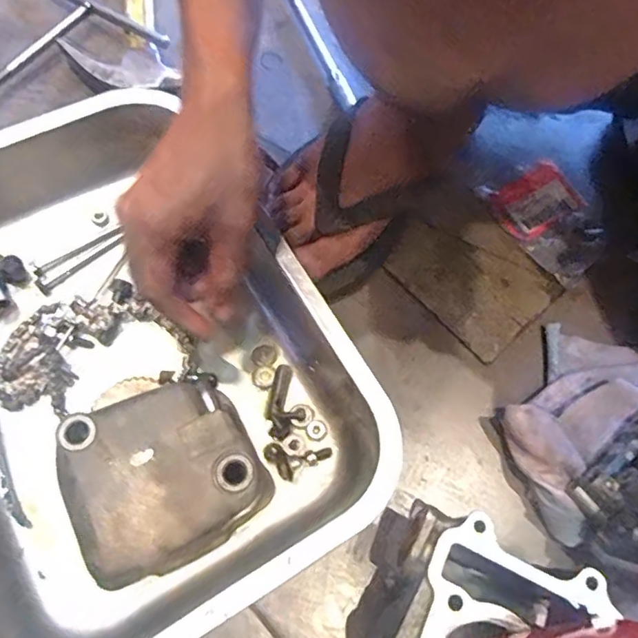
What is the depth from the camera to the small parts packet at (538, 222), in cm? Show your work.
Opposite edges: (485, 185), (569, 287)
Physical span parallel to the image plane ≈ 11.2 cm
Span in pixels = √((569 - 485)² + (287 - 185)²) = 132 px
Focal length ≈ 550 px
Depth = focal length · physical span / span in pixels = 550 · 11.2 / 132 = 46.7 cm
